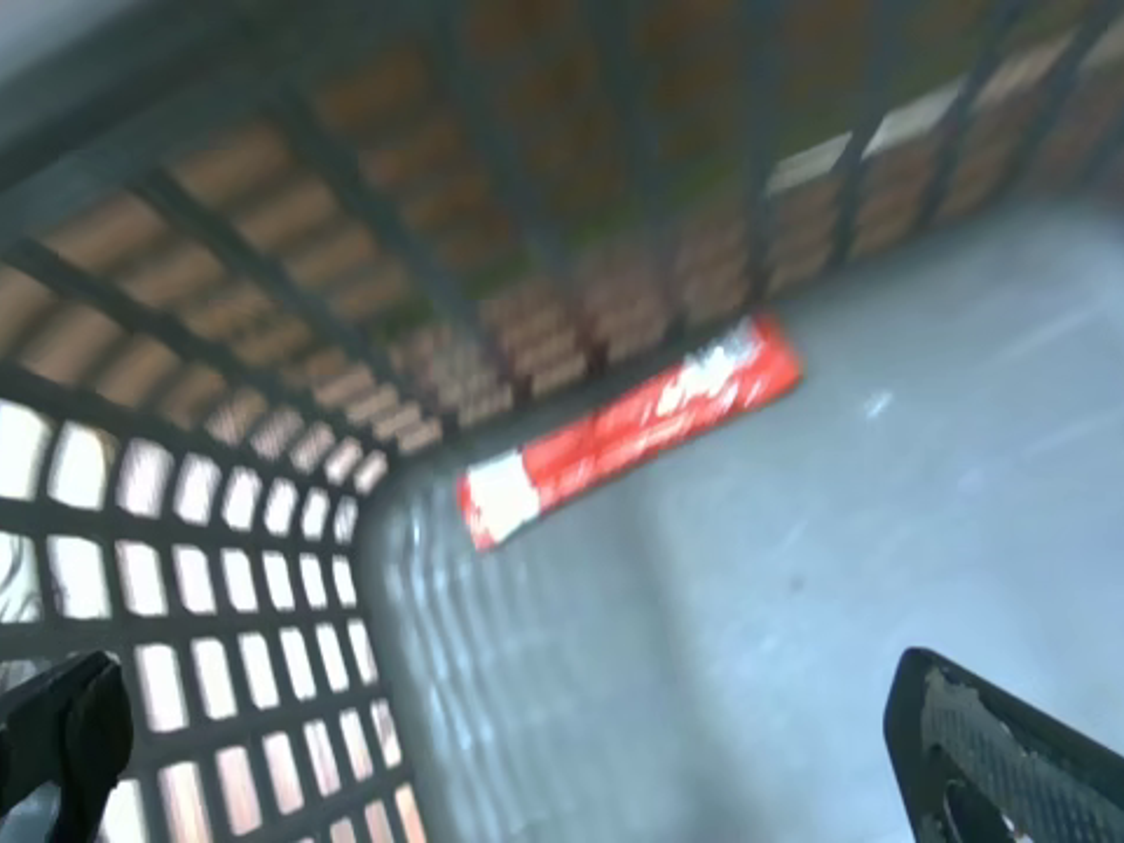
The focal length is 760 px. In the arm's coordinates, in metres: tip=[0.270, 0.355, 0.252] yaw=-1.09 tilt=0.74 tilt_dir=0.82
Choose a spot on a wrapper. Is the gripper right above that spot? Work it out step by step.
Wrapper: at (626, 434)
Where the gripper would land: (667, 632)
Offset right in the image ~ -0.014 m
Offset up in the image ~ 0.083 m
Image right, in the arm's axes = (cos(yaw), sin(yaw)) = (cos(-1.09), sin(-1.09)) = (0.462, -0.887)
Image up, in the arm's axes = (-sin(yaw), cos(yaw)) = (0.887, 0.462)
Move = offset right * image right + offset up * image up = -0.014 * (0.462, -0.887) + 0.083 * (0.887, 0.462) = (0.067, 0.051) m
Target = tip + move = (0.270, 0.355) + (0.067, 0.051) = (0.337, 0.406) m
Distance to move = sqrt(0.067**2 + 0.051**2) = 0.084 m
Lined up (within 0.02 m)? 0.084 >= 0.02, so no
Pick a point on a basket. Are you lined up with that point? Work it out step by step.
Basket: at (230, 307)
Where the gripper would land: (667, 632)
Offset right in the image ~ -0.096 m
Offset up in the image ~ 0.086 m
Image right, in the arm's axes = (cos(yaw), sin(yaw)) = (cos(-1.09), sin(-1.09)) = (0.462, -0.887)
Image up, in the arm's axes = (-sin(yaw), cos(yaw)) = (0.887, 0.462)
Move = offset right * image right + offset up * image up = -0.096 * (0.462, -0.887) + 0.086 * (0.887, 0.462) = (0.032, 0.125) m
Target = tip + move = (0.270, 0.355) + (0.032, 0.125) = (0.302, 0.480) m
Distance to move = sqrt(0.032**2 + 0.125**2) = 0.129 m
Lined up (within 0.02 m)? 0.129 >= 0.02, so no
